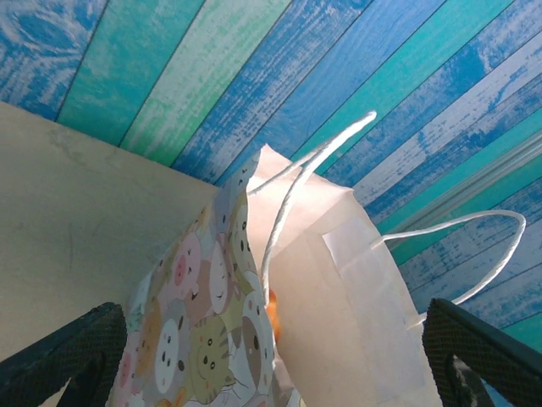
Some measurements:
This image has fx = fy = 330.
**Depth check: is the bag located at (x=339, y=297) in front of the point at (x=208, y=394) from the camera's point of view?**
No.

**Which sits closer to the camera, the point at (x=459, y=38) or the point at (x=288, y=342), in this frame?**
Closer: the point at (x=288, y=342)

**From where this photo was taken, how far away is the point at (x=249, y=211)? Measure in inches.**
Somewhere near 11.9 inches.

